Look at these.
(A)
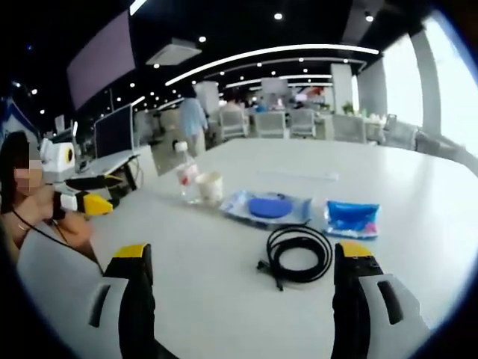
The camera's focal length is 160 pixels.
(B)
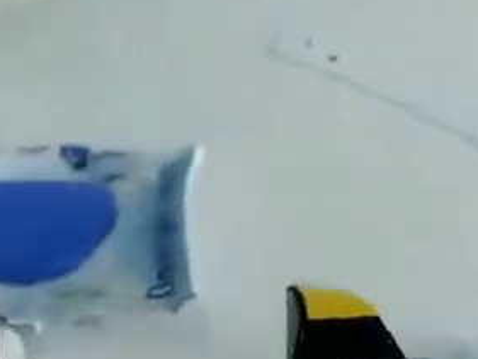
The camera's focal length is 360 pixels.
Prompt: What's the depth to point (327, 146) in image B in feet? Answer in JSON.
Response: {"answer_ft": 0.8}

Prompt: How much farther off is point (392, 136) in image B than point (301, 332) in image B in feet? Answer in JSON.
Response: {"answer_ft": 0.5}

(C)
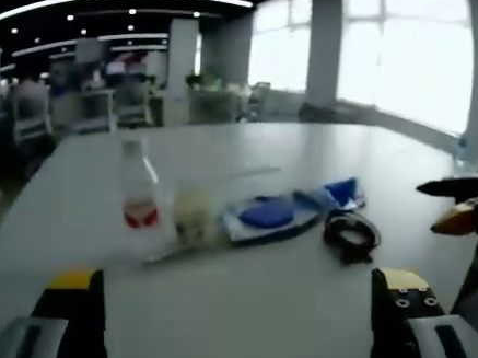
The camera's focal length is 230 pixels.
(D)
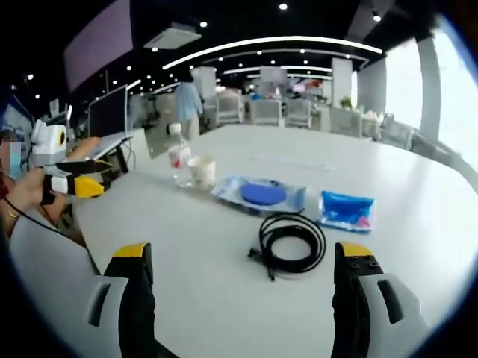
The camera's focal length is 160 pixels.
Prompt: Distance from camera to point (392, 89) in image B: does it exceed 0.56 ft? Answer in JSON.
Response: {"answer": true}

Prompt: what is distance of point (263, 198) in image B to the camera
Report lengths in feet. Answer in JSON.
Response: {"answer_ft": 0.7}

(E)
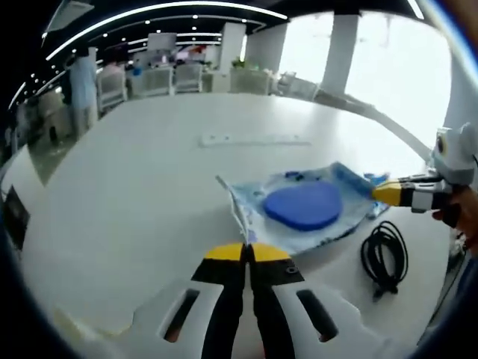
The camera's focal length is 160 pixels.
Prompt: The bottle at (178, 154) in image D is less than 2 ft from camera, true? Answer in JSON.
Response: {"answer": true}

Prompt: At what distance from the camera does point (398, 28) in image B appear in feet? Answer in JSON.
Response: {"answer_ft": 1.2}

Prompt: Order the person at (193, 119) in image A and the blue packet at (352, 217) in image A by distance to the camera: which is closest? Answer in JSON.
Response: {"answer": "blue packet"}

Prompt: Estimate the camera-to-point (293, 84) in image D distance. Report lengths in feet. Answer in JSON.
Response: {"answer_ft": 16.1}

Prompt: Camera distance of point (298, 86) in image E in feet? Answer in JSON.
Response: {"answer_ft": 7.1}

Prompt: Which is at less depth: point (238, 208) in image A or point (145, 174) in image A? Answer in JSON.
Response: {"answer": "point (238, 208) in image A"}

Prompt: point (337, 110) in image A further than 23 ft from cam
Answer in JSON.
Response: {"answer": false}

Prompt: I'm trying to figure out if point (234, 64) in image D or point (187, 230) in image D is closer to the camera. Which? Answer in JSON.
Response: {"answer": "point (187, 230) in image D"}

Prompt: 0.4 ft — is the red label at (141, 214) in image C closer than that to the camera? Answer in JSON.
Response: {"answer": false}

